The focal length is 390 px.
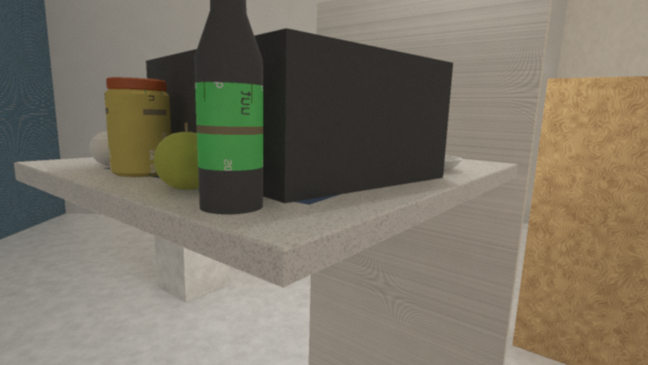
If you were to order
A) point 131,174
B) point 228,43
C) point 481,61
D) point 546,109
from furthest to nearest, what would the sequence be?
point 546,109
point 481,61
point 131,174
point 228,43

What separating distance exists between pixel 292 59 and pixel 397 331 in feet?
3.127

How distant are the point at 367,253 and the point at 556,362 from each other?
3.902 ft

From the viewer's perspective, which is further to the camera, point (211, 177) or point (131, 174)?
point (131, 174)

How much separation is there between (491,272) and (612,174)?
3.071 feet

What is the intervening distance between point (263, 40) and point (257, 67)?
7.0 centimetres

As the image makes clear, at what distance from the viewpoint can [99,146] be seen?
59.1 cm

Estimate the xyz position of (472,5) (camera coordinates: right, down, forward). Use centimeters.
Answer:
(33.9, -40.2, 89.0)

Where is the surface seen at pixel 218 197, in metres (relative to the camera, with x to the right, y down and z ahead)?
(-0.095, 0.014, 0.348)

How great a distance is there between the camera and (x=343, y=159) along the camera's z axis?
17.59 inches

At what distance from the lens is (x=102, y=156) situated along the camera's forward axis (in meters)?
0.595

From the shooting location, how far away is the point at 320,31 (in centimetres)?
116.1

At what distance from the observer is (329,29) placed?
1139 mm

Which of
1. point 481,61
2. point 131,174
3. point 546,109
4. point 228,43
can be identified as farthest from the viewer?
point 546,109

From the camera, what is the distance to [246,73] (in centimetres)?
33.6

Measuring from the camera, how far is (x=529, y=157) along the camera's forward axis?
2.798 feet

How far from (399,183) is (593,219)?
1.421m

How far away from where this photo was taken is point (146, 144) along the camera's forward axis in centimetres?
51.6

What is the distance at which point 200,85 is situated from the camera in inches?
13.31

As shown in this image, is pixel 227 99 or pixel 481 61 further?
pixel 481 61

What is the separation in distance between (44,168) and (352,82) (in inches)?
18.57

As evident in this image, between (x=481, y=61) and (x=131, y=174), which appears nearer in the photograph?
(x=131, y=174)

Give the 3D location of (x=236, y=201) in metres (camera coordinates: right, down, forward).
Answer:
(-0.079, 0.017, 0.350)
